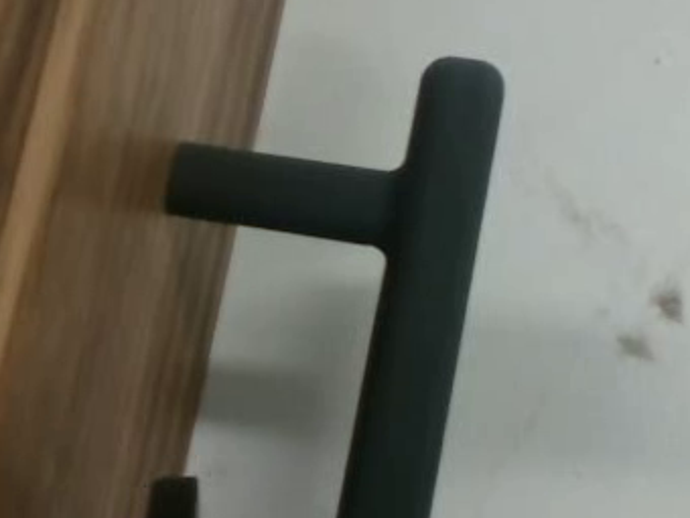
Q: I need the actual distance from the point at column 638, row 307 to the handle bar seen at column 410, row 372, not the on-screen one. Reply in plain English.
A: From the point at column 638, row 307 to the handle bar seen at column 410, row 372 it is 90 mm.
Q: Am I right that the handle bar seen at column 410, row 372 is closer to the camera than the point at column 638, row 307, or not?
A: Yes
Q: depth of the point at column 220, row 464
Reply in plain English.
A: The distance from the camera to the point at column 220, row 464 is 274 mm.
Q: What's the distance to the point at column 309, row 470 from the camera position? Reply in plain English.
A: From where the picture was taken, the point at column 309, row 470 is about 272 mm away.
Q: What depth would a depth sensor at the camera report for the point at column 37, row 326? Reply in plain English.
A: The range from the camera to the point at column 37, row 326 is 169 mm.
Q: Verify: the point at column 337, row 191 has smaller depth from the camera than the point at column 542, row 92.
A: Yes
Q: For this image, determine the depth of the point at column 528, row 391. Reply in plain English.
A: The depth of the point at column 528, row 391 is 271 mm.
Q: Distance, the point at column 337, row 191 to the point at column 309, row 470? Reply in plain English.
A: A straight line from the point at column 337, row 191 to the point at column 309, row 470 would be 82 mm long.
